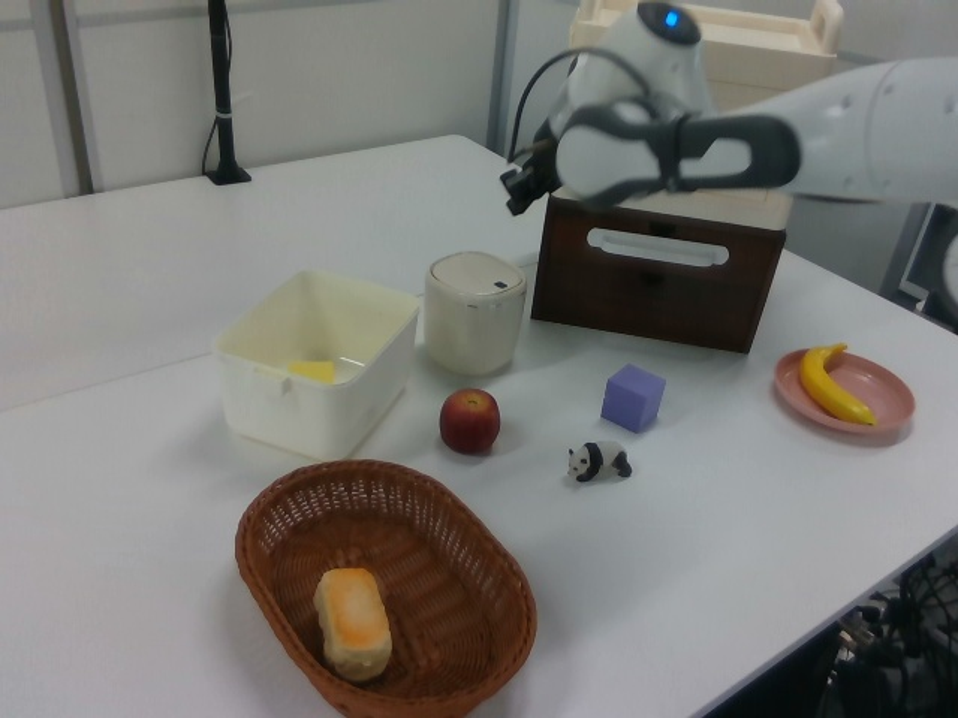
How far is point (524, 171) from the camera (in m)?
1.074
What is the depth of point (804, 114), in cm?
71.3
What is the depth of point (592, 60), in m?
0.925
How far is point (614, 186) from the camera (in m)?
0.844
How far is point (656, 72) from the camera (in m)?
0.885
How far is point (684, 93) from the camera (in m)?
0.879
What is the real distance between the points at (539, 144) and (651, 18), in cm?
21.1
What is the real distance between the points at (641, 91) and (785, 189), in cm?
22.8
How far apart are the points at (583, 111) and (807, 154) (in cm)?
22.4
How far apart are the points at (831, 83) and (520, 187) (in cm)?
43.4
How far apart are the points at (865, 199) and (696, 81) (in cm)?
23.2
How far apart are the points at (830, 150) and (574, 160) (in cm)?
23.7
